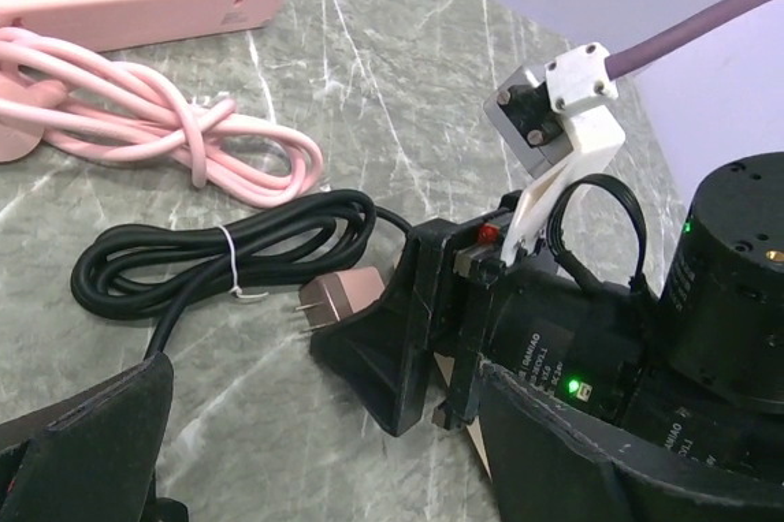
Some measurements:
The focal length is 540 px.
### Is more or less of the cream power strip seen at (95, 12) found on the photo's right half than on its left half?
Less.

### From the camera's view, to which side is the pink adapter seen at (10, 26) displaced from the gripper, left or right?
Left.

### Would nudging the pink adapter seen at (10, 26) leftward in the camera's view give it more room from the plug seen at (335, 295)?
Yes.

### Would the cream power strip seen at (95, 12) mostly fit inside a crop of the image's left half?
Yes.

